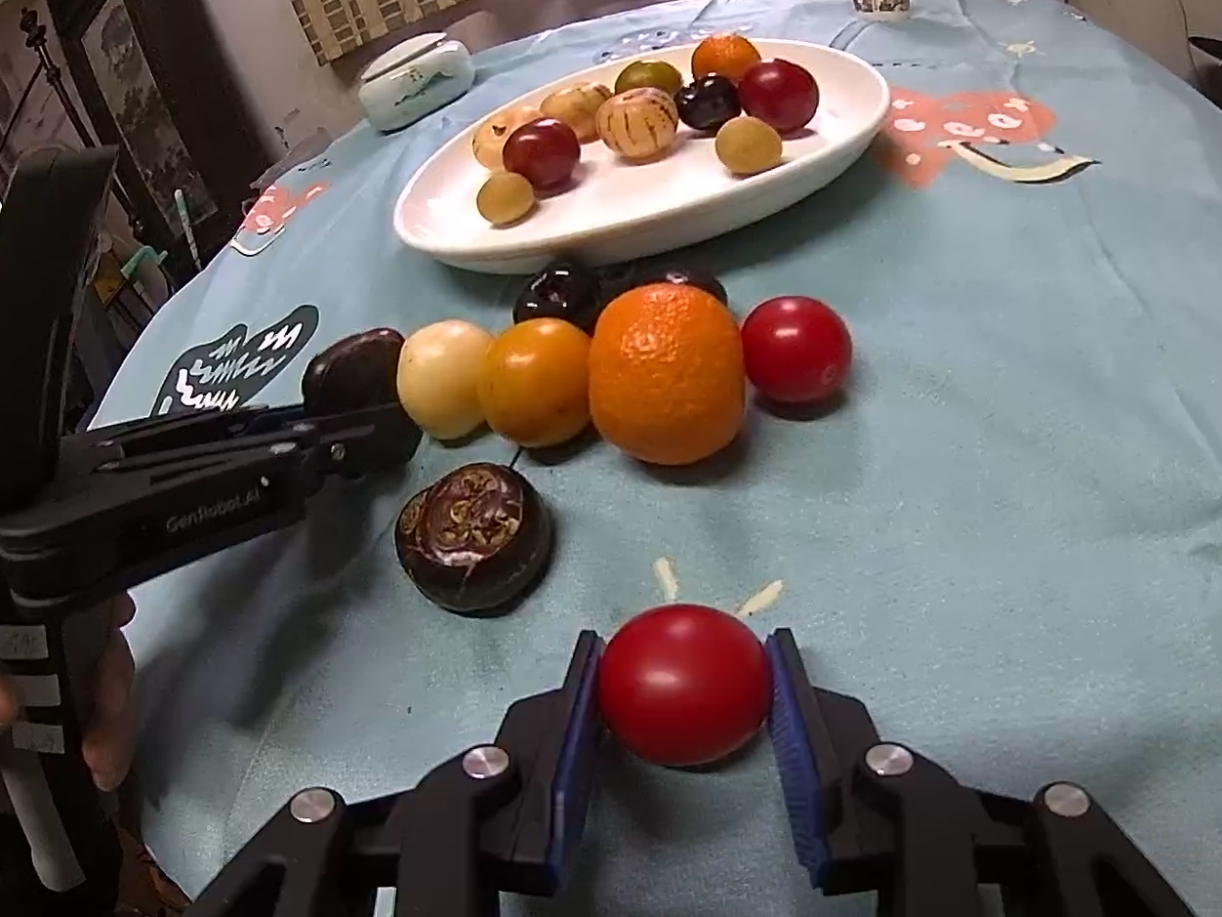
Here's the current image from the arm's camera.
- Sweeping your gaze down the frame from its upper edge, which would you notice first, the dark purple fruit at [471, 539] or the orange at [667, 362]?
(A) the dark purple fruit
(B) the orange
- B
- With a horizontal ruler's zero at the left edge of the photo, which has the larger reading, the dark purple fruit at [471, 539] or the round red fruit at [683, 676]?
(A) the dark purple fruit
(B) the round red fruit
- B
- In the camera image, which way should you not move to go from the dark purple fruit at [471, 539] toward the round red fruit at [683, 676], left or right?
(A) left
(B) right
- A
